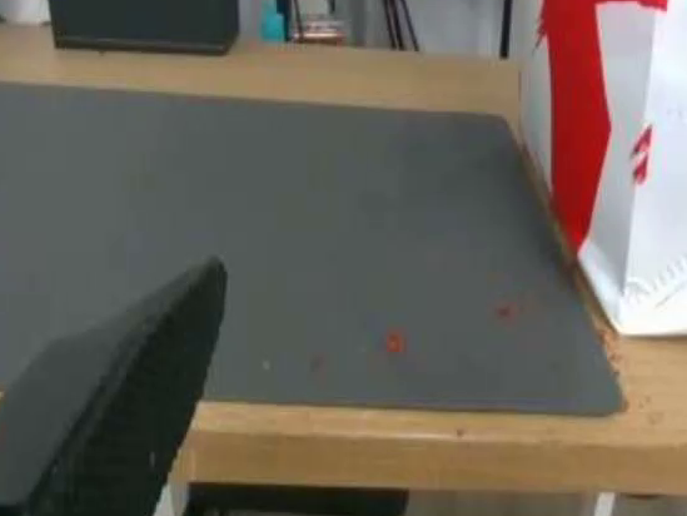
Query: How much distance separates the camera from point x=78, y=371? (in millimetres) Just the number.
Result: 88
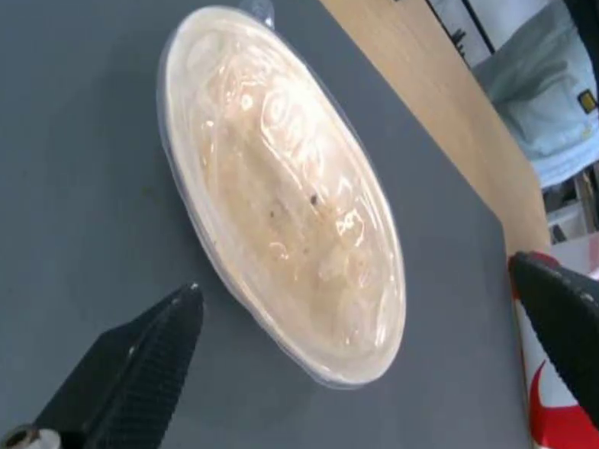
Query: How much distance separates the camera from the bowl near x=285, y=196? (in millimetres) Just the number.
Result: 285
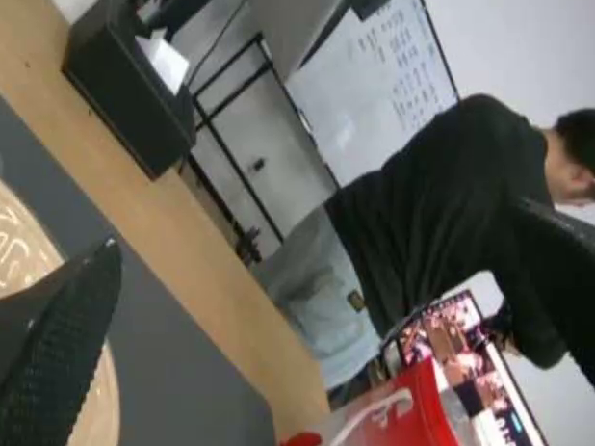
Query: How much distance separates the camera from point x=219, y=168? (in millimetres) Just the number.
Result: 3077
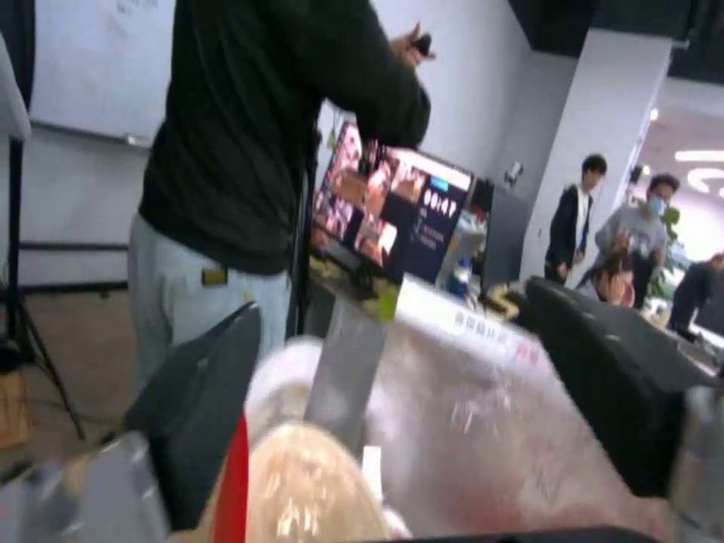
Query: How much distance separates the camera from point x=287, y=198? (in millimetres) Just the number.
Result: 798
